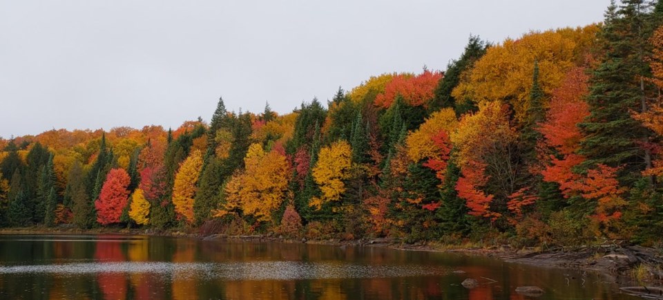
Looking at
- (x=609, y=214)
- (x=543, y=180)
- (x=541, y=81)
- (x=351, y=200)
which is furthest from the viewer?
(x=351, y=200)

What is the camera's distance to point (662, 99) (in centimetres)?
3997

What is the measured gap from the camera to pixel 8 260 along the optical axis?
50.9 m

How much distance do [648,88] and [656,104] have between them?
2.71 metres

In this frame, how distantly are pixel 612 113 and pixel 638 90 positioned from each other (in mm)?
2383

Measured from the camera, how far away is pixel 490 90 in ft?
214

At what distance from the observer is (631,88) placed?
4119 cm

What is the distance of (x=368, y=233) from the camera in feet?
243

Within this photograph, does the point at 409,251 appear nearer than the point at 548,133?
No

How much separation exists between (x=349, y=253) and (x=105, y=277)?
92.2ft

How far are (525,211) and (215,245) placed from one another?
41491 millimetres

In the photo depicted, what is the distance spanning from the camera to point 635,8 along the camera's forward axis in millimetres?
43094

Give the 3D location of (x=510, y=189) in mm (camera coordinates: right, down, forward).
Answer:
(19189, 4178, 57906)

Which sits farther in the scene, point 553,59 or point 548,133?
point 553,59

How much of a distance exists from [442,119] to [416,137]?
4.12 metres

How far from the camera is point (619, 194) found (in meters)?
41.1

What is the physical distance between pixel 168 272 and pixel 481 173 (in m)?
32.2

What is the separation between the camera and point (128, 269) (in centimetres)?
4300

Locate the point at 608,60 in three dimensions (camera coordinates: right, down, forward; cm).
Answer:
(2173, -701, 4238)

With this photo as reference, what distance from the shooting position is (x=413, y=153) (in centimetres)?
6694

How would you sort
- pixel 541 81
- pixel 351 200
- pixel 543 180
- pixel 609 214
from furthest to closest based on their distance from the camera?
pixel 351 200, pixel 541 81, pixel 543 180, pixel 609 214

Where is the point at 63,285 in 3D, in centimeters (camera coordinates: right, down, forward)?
(-1668, 842, 3372)

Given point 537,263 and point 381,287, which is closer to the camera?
point 381,287
